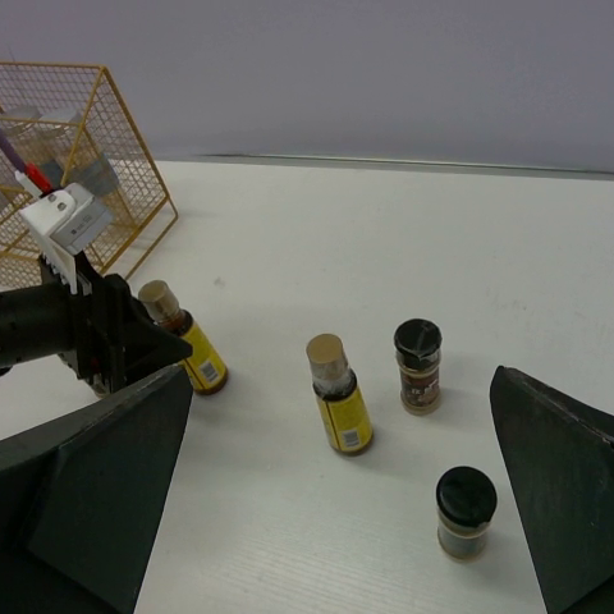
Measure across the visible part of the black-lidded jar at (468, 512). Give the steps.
Real span ≈ 3.8 cm
Edges: (436, 512), (494, 512)
Apparent span = 494 - 436 = 58 px
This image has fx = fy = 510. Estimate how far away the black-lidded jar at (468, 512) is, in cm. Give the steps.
Distance = focal length · real span / apparent span = 510 · 3.8 / 58 = 33.4 cm
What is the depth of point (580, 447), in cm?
9.2
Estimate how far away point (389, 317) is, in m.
0.58
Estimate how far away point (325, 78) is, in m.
0.72
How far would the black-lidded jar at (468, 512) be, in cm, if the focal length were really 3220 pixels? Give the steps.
Distance = focal length · real span / apparent span = 3220 · 3.8 / 58 = 211.0 cm
